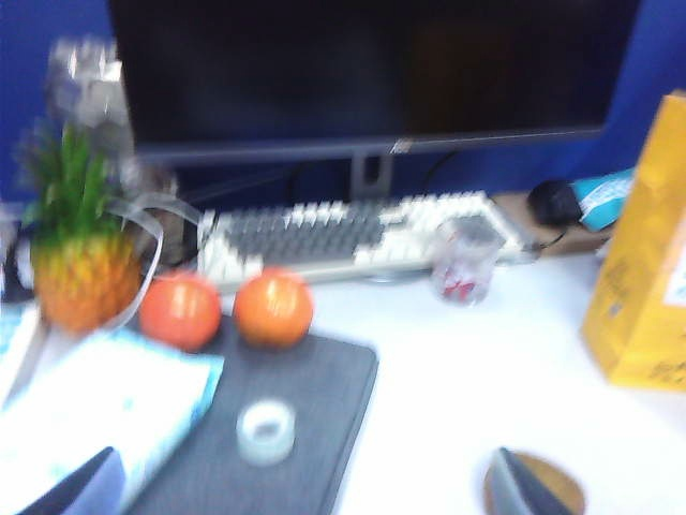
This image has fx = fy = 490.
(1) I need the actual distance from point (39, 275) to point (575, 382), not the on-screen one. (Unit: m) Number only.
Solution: 0.547
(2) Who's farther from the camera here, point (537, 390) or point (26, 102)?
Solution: point (26, 102)
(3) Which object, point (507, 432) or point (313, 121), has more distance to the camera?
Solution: point (313, 121)
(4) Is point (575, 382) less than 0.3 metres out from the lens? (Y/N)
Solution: N
